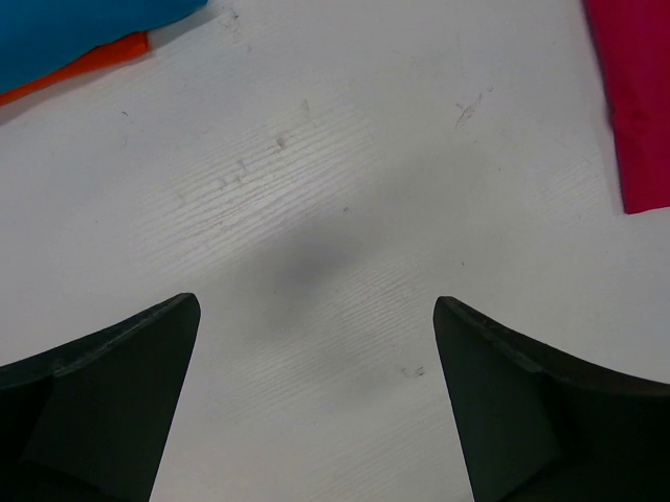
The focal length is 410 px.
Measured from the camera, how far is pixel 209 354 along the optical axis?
285 mm

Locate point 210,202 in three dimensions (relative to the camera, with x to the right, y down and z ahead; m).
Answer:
(-0.080, -0.037, 0.274)

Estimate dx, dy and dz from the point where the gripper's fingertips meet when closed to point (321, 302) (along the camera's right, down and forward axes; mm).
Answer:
(-1, 15, 138)

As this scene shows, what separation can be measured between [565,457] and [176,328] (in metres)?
0.110

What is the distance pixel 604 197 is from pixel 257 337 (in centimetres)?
27.1

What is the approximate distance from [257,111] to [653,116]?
0.898 ft

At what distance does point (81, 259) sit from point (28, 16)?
14.1 cm

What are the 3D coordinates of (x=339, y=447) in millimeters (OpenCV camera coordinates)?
(7, 140, 300)

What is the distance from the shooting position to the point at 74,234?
26.9 cm

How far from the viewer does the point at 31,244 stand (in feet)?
0.879

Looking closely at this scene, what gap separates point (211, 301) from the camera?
0.282m

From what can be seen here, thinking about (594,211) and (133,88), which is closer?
(133,88)

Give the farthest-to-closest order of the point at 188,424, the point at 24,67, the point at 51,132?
the point at 188,424 → the point at 51,132 → the point at 24,67

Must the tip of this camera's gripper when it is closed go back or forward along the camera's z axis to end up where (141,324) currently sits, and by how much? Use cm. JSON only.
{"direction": "back", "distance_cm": 3.9}

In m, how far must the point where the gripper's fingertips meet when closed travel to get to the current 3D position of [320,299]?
0.138

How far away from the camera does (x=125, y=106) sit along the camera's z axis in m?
0.263

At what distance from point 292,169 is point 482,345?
0.201 meters

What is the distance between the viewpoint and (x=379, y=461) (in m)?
0.304

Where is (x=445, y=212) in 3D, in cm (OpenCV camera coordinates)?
(8.1, -3.1, 28.8)

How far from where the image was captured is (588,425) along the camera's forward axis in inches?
2.41

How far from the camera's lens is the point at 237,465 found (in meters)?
0.296

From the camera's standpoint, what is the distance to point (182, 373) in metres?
0.138

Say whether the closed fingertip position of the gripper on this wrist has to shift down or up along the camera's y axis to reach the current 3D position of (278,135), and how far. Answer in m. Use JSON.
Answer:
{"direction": "up", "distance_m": 0.099}

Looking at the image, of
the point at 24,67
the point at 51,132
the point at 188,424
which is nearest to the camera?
the point at 24,67

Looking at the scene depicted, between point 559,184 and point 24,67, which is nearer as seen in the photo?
point 24,67

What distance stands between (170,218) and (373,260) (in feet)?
0.463

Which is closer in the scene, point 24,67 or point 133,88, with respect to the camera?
point 24,67
